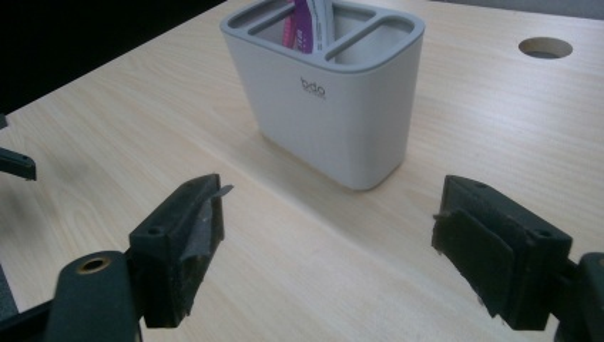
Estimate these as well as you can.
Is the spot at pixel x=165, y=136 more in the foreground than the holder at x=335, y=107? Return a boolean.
False
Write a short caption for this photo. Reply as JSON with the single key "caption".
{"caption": "A robot gripper facing a pale divided holder on a light wooden table"}
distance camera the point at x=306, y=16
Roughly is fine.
235 millimetres.
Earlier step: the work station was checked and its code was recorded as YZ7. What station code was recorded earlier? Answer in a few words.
Station code YZ7
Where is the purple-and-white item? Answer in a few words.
inside the pale holder
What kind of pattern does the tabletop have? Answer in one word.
woodgrain
